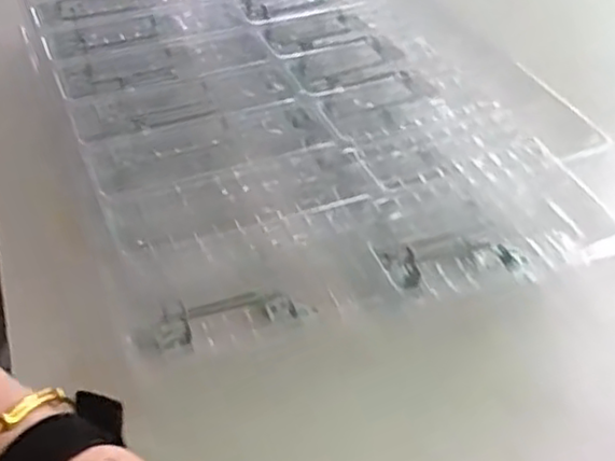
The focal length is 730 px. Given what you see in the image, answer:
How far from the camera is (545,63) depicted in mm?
815

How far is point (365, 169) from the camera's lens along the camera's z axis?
0.52 m

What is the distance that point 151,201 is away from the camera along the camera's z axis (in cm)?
48.1

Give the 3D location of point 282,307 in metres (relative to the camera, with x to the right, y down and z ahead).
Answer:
(-0.017, 0.047, 0.473)

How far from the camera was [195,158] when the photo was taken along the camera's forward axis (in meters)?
0.52

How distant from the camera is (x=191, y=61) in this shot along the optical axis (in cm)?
59.0

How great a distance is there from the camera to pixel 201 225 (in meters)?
0.50

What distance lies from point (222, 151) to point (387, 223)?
5.04 inches

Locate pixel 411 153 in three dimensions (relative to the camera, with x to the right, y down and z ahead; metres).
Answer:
(0.071, -0.056, 0.538)

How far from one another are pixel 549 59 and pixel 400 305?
0.45 meters

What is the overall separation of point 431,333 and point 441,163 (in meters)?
0.12

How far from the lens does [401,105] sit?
56.8cm

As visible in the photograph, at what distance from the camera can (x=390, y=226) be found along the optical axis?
502 mm

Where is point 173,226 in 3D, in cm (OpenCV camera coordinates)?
(-9.0, -0.3, 48.9)

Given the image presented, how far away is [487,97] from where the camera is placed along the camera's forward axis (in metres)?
0.58

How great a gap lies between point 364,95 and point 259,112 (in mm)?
83
